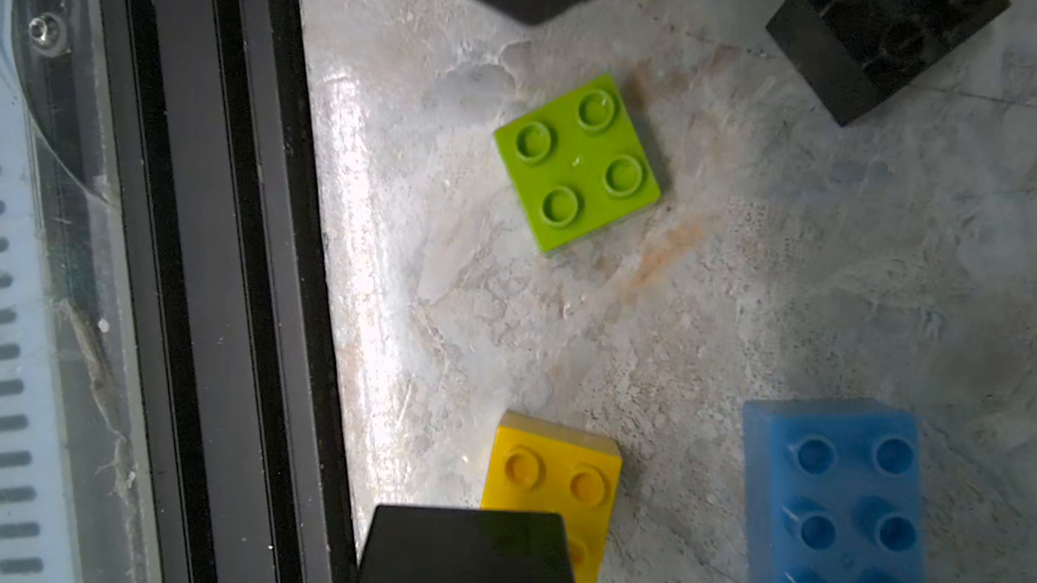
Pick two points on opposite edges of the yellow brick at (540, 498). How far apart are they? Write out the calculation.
Real span ≈ 3.2 cm
Opposite edges: (485, 486), (611, 514)
Span in pixels = √((611 - 485)² + (514 - 486)²) = 129 px
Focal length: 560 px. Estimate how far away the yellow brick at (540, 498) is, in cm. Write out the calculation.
Depth = focal length · real span / span in pixels = 560 · 3.2 / 129 = 13.9 cm
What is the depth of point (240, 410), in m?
0.17
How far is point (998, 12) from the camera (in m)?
0.12
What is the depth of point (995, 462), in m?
0.14
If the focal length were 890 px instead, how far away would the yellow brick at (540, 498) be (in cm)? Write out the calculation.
Depth = focal length · real span / span in pixels = 890 · 3.2 / 129 = 22.1 cm
